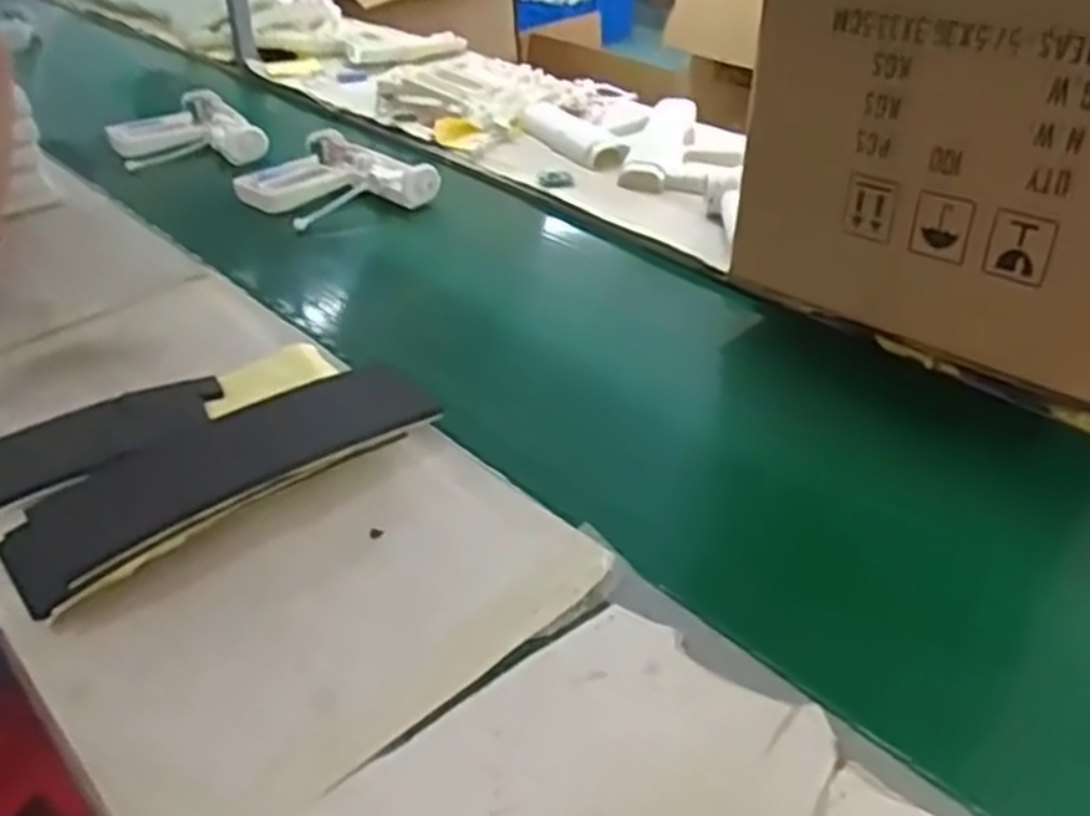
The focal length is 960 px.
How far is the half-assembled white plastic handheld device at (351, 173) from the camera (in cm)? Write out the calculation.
Edge pixels: (239, 199), (428, 163)
Physical size: about 26.3 cm
Size in the image = sqrt((428 - 239)^2 + (199 - 163)^2) = 192 px
Depth = focal length * physical size / size in the image = 960 * 26.3 / 192 = 131.5 cm
